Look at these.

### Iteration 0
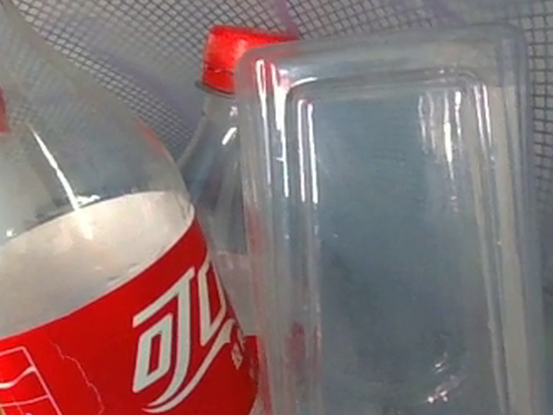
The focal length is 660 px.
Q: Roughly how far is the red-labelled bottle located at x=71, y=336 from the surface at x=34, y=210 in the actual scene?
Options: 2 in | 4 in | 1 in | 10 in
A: 1 in

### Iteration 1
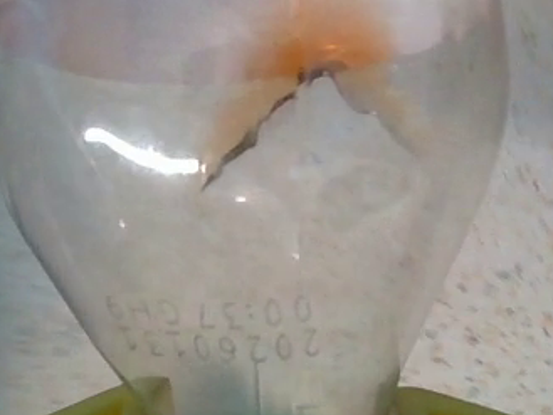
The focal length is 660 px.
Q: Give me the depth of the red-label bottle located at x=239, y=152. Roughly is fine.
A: 3 in.
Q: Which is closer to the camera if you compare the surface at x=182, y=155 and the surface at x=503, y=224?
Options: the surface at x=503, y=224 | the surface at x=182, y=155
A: the surface at x=182, y=155
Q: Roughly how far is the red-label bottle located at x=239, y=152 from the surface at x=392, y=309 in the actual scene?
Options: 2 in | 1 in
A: 1 in

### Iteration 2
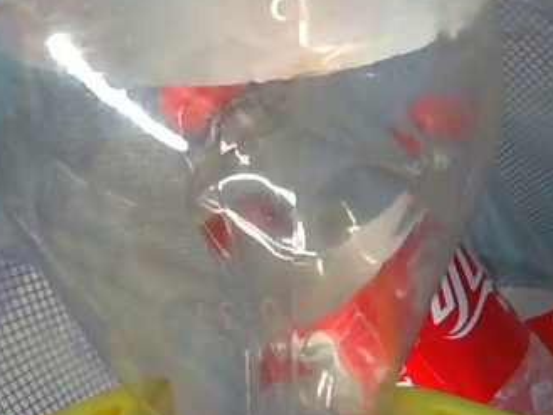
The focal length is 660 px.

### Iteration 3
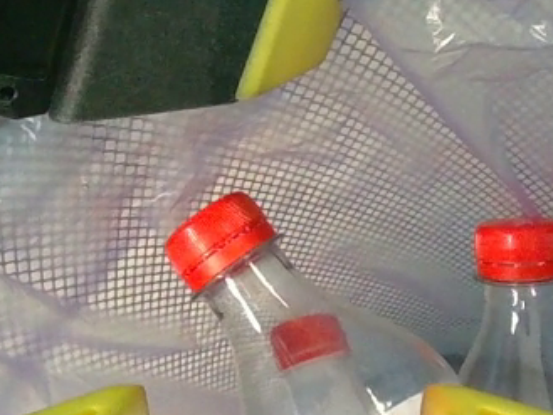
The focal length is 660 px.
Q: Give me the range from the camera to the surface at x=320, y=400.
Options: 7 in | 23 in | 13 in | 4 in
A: 7 in
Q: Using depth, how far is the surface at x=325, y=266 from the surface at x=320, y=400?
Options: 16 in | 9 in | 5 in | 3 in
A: 3 in
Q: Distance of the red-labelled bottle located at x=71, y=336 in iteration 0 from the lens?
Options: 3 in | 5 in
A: 5 in
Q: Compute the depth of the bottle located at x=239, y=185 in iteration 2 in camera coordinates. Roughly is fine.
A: 3 in.
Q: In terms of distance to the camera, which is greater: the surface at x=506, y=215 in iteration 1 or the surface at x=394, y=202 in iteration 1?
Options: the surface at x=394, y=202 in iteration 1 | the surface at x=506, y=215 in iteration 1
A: the surface at x=506, y=215 in iteration 1
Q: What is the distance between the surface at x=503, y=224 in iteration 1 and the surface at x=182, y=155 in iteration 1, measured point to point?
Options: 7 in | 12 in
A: 7 in
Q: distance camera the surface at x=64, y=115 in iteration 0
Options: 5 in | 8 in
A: 5 in
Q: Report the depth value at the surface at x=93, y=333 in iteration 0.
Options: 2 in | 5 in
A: 5 in
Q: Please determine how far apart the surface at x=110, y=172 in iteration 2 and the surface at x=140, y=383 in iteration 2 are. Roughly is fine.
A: 1 in.
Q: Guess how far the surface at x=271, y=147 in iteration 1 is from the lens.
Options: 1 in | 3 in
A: 3 in
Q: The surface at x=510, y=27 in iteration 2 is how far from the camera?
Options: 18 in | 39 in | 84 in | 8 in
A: 8 in
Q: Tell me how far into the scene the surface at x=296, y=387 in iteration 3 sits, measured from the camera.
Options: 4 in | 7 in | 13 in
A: 7 in
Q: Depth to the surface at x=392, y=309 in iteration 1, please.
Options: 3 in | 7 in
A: 3 in
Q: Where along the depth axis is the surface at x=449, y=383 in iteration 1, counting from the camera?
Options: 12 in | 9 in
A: 9 in
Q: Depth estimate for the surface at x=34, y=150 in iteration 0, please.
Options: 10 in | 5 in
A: 5 in
